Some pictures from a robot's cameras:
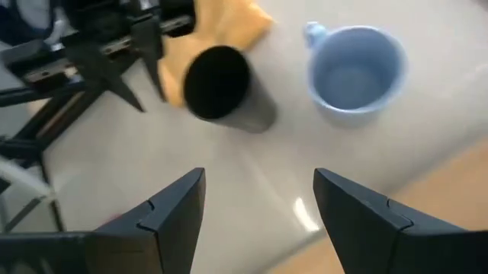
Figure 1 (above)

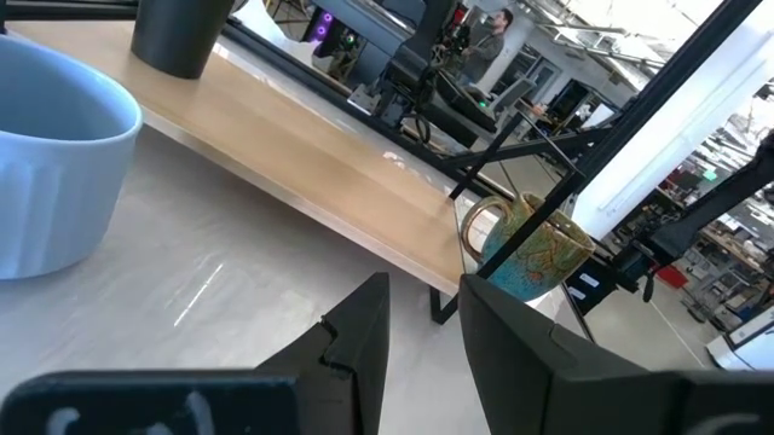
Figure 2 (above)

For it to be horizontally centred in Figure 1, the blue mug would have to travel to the left.
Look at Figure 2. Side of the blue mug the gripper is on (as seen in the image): right
